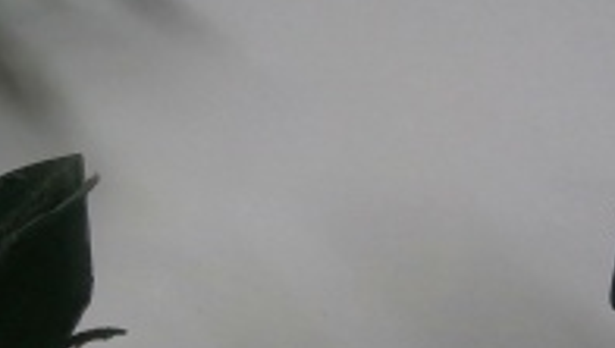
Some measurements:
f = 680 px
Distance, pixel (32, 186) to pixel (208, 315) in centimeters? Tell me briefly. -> About 14.1 cm, straight-line.
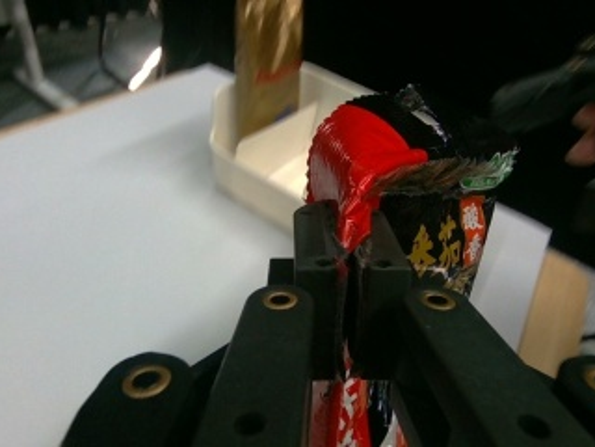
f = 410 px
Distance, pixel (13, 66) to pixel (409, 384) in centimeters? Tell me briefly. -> About 218.0 cm, straight-line.
